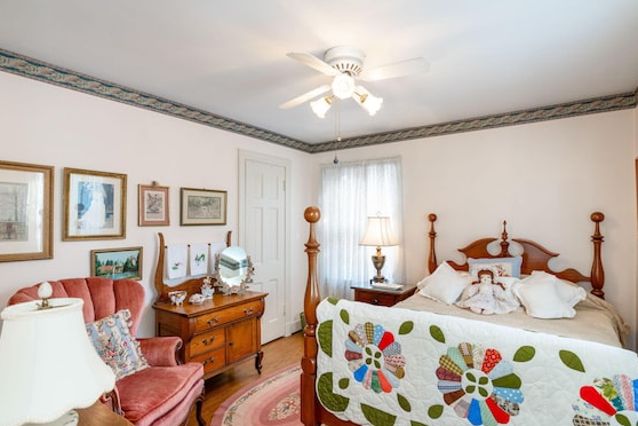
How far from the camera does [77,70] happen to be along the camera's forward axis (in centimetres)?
247

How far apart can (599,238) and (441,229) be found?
53.9 inches

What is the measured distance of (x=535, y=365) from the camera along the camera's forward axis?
1.17 m

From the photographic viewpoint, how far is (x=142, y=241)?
2908 mm

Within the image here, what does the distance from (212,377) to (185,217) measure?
1501mm

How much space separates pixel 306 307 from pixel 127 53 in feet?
6.44

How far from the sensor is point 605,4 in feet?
5.28

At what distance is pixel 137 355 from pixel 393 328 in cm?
178

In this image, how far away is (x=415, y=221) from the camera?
3840mm

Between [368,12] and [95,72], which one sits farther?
[95,72]

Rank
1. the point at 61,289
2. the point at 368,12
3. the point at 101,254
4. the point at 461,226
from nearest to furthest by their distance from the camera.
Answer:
the point at 368,12, the point at 61,289, the point at 101,254, the point at 461,226

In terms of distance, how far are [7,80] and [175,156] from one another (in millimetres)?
1183

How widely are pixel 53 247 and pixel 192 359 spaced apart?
1273 mm

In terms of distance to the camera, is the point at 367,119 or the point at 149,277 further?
the point at 367,119

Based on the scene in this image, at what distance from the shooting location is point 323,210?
178 inches

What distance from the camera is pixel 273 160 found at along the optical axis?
414cm

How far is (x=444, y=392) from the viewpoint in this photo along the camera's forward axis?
1.35 meters

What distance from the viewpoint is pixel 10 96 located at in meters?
2.24

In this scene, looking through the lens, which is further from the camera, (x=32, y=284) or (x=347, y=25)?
(x=32, y=284)

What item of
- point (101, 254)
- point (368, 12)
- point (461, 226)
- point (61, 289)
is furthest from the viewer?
point (461, 226)

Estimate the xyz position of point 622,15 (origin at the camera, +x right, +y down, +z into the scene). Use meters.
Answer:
(1.58, -1.03, 1.69)

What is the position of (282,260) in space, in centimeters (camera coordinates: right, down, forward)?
(-45, 61, 426)

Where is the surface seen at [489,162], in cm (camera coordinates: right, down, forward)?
(177, -53, 339)
